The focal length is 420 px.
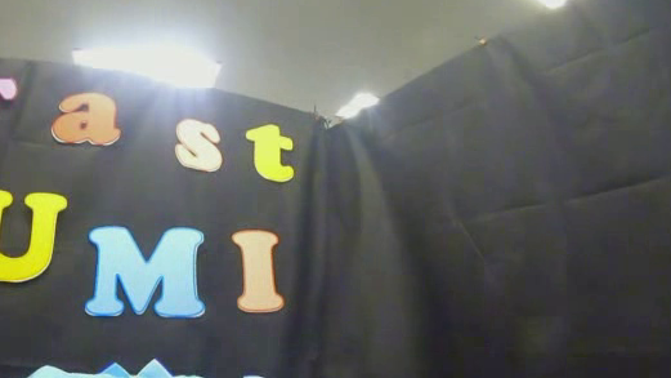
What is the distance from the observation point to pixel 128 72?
1.396 metres

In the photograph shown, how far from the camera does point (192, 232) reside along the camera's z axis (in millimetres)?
1259

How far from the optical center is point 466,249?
1.105m

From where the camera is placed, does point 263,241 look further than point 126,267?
Yes

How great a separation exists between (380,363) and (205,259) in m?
0.648

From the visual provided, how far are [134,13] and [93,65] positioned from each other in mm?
1363

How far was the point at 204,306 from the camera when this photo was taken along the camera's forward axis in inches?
46.31

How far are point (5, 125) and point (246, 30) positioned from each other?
6.570ft

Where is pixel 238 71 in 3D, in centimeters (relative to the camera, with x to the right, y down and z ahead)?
(-64.8, -103.6, 307.4)

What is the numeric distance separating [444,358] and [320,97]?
9.206 ft

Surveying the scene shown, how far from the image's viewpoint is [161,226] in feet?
3.982

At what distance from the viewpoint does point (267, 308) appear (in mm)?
1280

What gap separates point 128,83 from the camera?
4.518 feet

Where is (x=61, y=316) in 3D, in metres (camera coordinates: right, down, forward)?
(-0.748, 0.393, 0.932)

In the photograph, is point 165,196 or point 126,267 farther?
point 165,196

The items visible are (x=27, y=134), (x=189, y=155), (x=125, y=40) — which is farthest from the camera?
(x=125, y=40)

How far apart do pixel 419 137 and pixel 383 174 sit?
19.5cm

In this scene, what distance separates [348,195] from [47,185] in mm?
1008

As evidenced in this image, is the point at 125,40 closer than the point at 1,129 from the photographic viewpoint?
No

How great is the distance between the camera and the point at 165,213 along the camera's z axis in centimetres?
123.8

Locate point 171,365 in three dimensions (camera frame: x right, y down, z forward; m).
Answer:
(-0.451, 0.583, 1.046)

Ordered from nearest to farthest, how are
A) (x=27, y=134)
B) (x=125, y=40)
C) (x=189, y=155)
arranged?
(x=27, y=134), (x=189, y=155), (x=125, y=40)

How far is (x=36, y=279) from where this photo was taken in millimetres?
936
